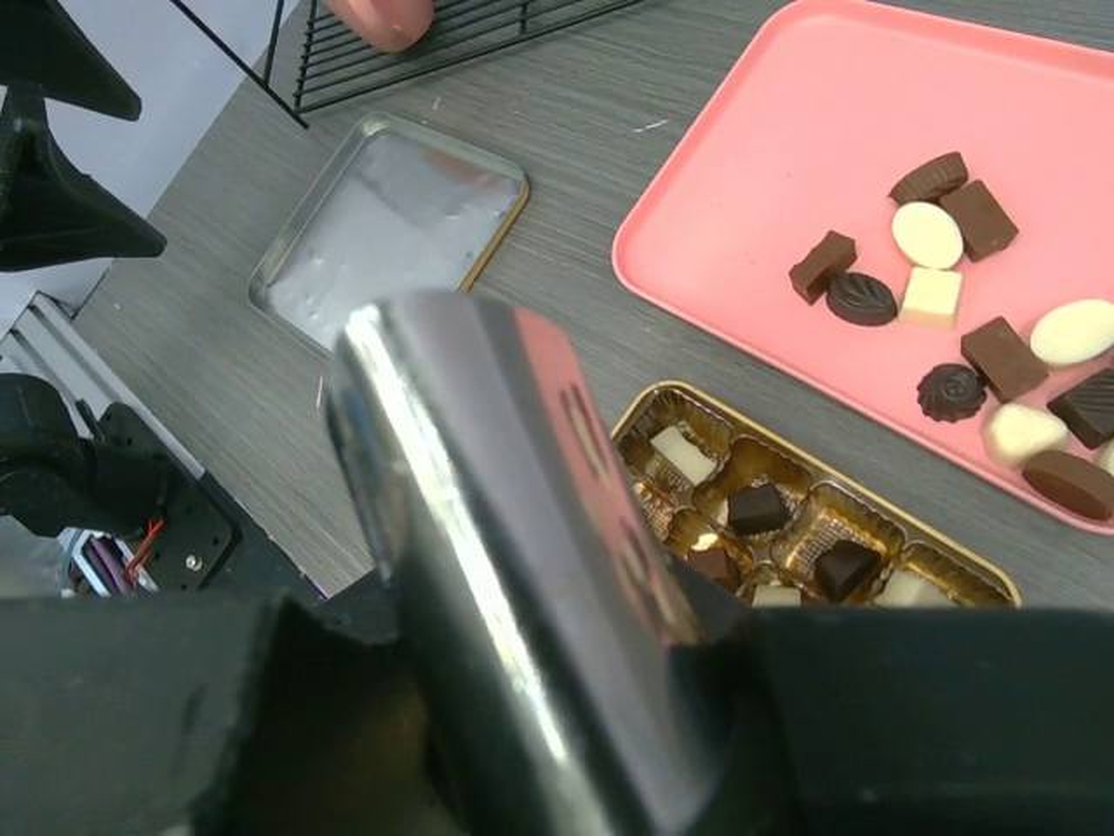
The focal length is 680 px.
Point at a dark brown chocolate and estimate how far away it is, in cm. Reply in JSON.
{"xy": [999, 356], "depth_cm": 31.1}
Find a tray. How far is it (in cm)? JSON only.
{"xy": [848, 91], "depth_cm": 39.6}
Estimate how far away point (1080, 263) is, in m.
0.323
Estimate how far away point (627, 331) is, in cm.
40.9
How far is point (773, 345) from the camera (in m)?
0.370
